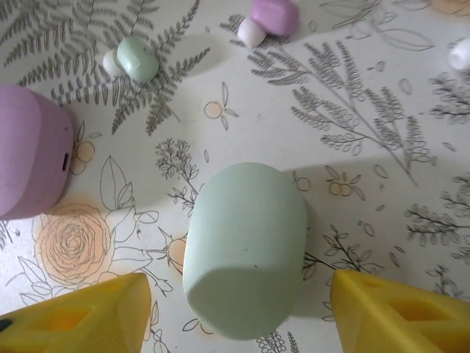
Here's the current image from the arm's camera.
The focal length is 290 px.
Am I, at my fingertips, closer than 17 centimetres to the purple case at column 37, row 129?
yes

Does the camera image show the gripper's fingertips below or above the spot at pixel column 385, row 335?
above

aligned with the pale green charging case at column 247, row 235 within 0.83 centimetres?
no

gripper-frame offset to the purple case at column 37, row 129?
left: 8.4 centimetres, up: 3.9 centimetres and forward: 4.7 centimetres

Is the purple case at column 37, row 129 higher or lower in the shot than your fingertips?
higher

